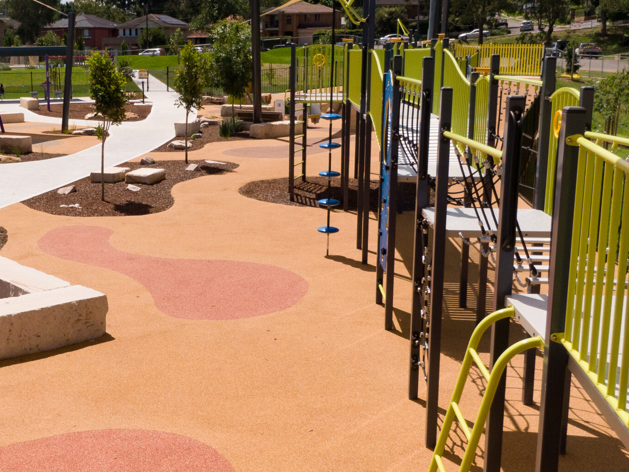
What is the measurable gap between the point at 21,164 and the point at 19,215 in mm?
6581

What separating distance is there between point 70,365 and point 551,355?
17.5 feet

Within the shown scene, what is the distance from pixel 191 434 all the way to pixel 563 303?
3.72m

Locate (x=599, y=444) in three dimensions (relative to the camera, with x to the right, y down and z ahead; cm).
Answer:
(219, 161, 660)

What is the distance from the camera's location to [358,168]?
12724 mm

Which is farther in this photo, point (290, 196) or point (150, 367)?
point (290, 196)

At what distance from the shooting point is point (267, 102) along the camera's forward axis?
36.5m

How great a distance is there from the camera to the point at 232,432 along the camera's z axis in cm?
646

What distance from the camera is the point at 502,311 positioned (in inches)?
156

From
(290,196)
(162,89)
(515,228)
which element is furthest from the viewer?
(162,89)

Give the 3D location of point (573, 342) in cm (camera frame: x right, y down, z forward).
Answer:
(104, 43, 345)

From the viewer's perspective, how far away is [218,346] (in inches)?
327

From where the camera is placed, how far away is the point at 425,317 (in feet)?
23.5

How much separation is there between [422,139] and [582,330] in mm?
3853

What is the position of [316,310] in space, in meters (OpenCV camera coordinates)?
(0.02, 0.87, 9.56)

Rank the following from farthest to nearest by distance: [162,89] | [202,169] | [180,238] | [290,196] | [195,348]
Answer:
[162,89] > [202,169] > [290,196] > [180,238] > [195,348]

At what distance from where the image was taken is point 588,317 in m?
3.31

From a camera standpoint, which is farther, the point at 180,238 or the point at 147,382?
the point at 180,238

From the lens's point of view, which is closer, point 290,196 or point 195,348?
point 195,348

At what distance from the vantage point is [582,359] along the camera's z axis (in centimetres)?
338

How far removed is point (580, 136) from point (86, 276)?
27.5 feet

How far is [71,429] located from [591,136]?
4629 mm

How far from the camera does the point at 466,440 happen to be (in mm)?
6730
